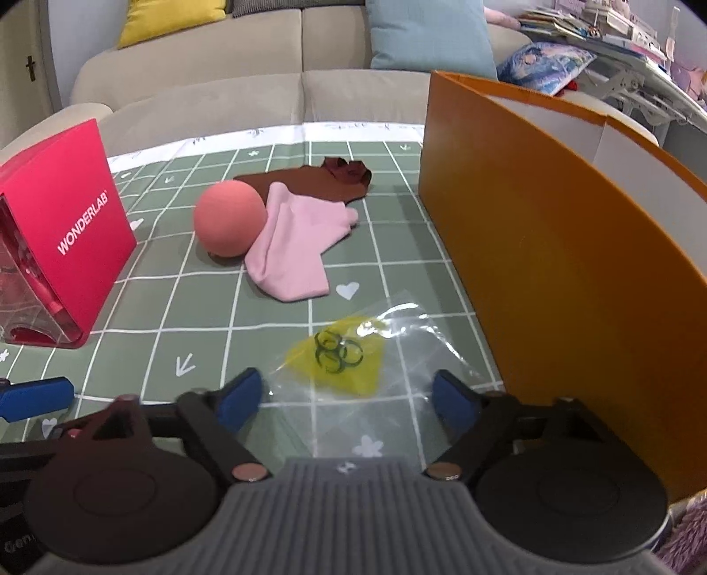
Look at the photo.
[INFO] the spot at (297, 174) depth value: 31.0 centimetres.
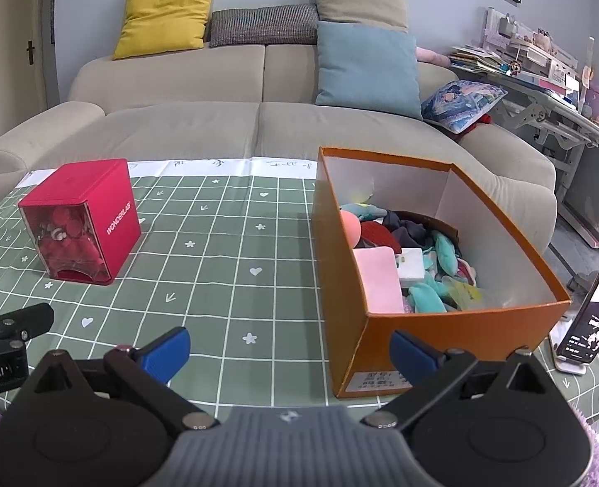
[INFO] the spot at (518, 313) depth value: 19.7 centimetres.
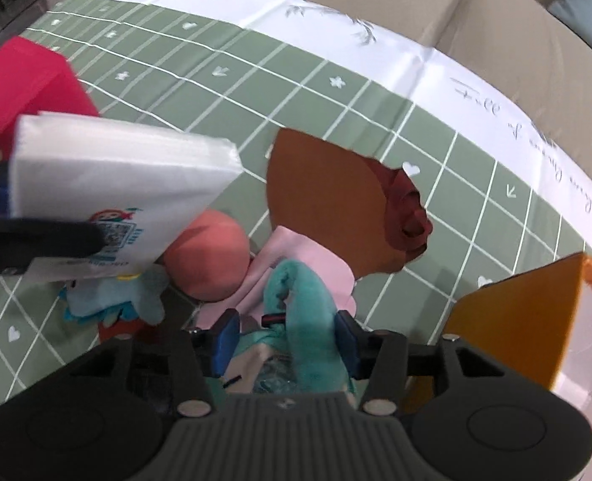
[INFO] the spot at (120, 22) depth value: 29.1 centimetres.
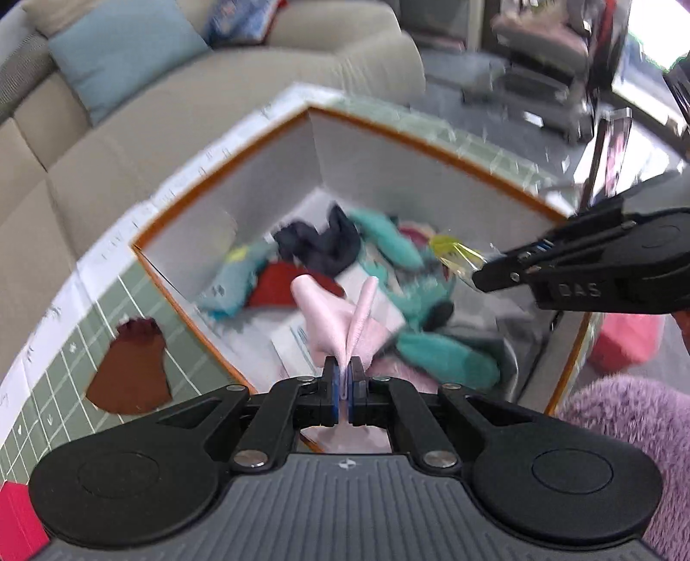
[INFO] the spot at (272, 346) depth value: 27.8 centimetres.
